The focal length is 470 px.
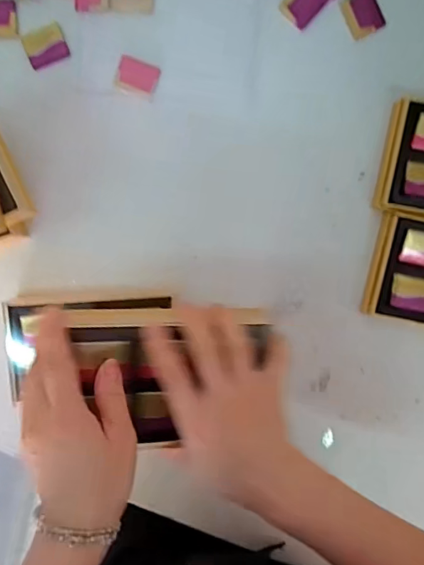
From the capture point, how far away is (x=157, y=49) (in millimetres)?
458

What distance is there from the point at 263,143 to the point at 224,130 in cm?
4.1

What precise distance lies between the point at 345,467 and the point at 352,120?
1.182 feet

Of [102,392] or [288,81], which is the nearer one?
[102,392]

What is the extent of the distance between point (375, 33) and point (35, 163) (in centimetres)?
35.5

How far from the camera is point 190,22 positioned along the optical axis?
0.458 m

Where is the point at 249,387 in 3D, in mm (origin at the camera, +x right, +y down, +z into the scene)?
(27, 78, 351)

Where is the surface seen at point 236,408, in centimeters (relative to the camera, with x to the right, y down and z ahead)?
(1.8, 9.3, 35.0)

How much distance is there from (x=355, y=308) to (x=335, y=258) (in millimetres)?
56

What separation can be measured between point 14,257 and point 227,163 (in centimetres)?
23.6

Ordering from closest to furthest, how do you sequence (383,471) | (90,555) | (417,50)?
1. (90,555)
2. (417,50)
3. (383,471)

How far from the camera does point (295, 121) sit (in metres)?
0.468

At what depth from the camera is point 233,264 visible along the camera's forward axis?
48.9 centimetres

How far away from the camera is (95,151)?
1.557 ft

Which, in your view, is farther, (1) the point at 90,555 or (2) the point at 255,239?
(2) the point at 255,239

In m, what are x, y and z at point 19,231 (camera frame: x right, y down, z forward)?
(-0.192, -0.051, 0.469)

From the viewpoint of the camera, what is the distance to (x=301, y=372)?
0.502 meters

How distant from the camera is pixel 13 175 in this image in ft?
1.392

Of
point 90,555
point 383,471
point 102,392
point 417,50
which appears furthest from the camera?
point 383,471

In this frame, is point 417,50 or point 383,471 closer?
point 417,50

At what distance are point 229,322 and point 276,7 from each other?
1.037 ft

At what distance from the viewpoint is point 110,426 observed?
320mm

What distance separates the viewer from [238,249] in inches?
19.22
